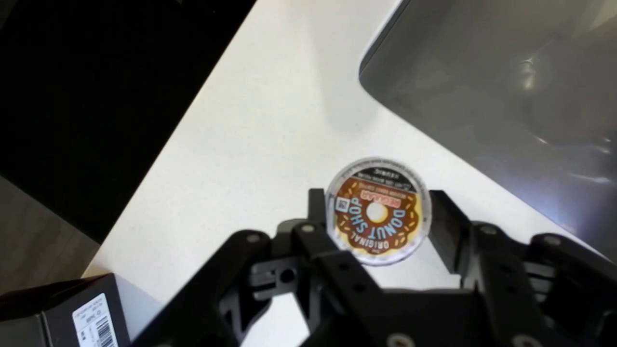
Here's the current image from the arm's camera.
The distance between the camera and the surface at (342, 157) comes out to 24 cm.
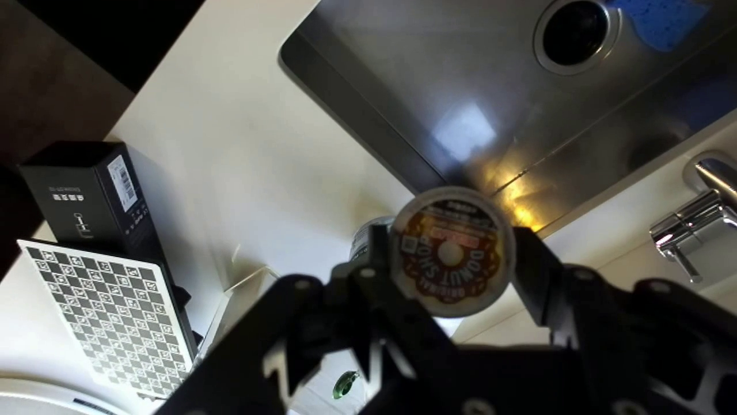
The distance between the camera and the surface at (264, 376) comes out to 9 cm.
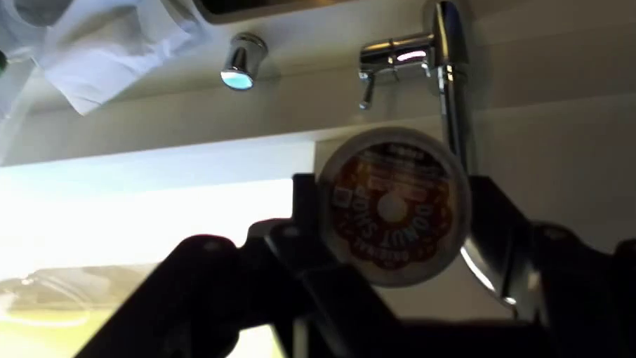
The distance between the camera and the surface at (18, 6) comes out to 45 cm.
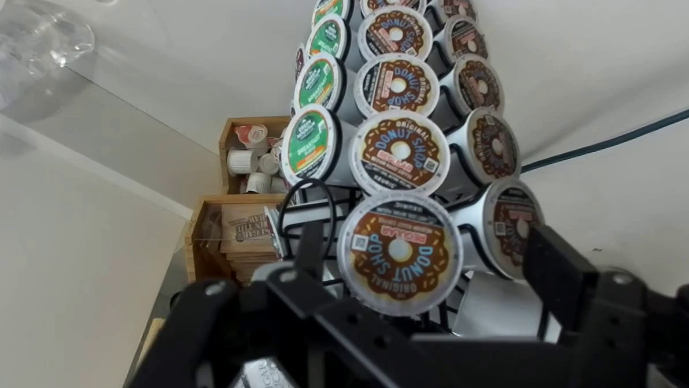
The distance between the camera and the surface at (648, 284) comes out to 75 cm.
